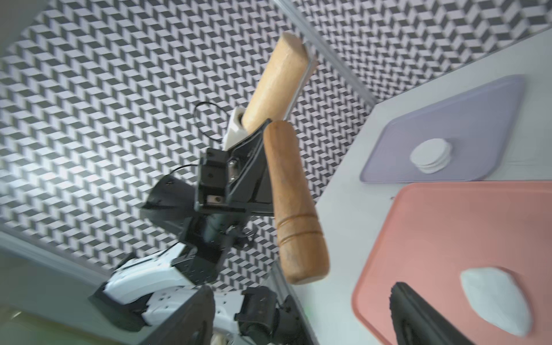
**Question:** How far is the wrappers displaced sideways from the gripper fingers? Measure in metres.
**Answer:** 0.276 m right, approximately.

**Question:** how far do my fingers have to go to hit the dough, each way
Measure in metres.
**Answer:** I'd say 0.232 m right, 0.122 m down and 0.078 m forward.

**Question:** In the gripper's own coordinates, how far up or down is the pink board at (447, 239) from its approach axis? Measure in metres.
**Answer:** In the gripper frame, the vertical correction needed to align with the pink board at (447, 239) is 0.125 m down.

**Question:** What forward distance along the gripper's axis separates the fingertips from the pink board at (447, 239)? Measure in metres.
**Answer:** Still 0.171 m.

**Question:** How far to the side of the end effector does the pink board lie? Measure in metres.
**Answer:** For the pink board: 0.246 m right.

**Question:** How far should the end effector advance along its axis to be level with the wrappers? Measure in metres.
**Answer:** 0.295 m along the approach axis.

